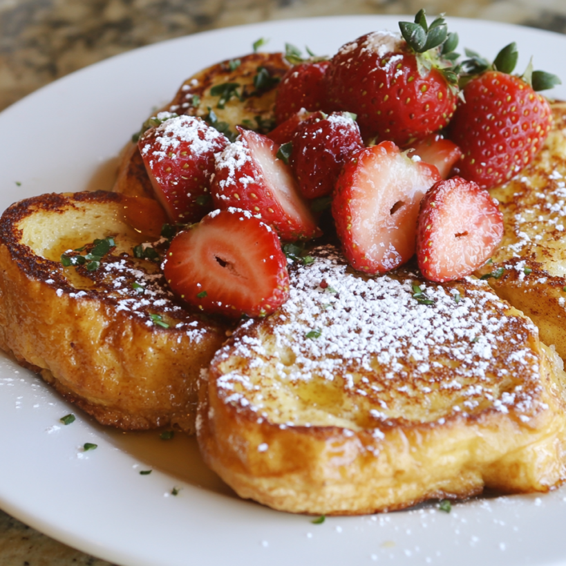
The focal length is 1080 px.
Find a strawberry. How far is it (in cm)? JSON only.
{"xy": [500, 119], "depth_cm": 33.8}
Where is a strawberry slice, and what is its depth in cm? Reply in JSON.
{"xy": [380, 206], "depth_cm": 31.3}
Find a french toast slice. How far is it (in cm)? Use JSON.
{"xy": [383, 395], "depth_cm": 28.7}
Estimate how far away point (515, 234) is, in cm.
34.2
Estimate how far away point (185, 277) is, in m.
0.303
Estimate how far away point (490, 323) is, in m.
0.308
